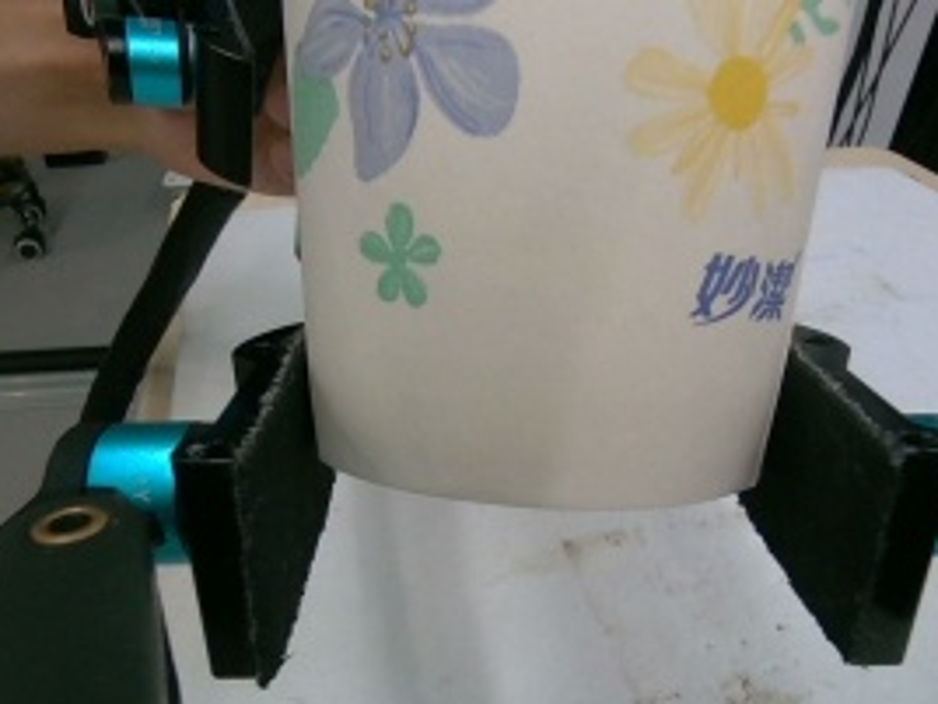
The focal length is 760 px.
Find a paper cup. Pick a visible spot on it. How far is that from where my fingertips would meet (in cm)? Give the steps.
Where the fingertips would meet: pixel (531, 477), depth ≈ 11.2 cm
Paper cup: pixel (561, 148), depth ≈ 6.4 cm
Forward = object depth - fingertip depth = 6.4 - 11.2 = -4.8 cm
Right of the fingertips ≈ -0.1 cm
Down from the fingertips ≈ -3.1 cm
Distance = √(forward² + right² + down²) = √((-4.8)² + (-0.1)² + (-3.1)²) = 5.7 cm
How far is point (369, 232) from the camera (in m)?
0.07
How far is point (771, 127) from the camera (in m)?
0.07
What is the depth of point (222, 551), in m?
0.07
